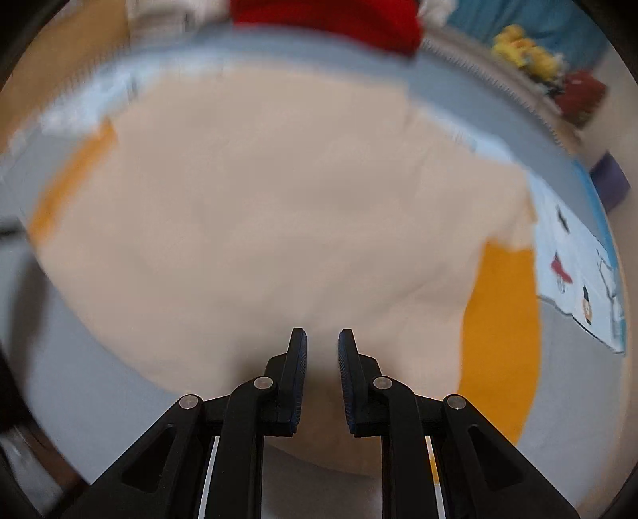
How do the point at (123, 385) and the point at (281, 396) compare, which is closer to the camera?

The point at (281, 396).

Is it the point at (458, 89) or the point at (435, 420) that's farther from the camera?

The point at (458, 89).

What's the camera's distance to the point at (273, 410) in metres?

0.069 m.

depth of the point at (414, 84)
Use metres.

0.414 m.

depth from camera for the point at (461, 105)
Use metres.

0.414 m.

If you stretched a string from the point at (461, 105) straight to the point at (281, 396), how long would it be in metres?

0.652 m.

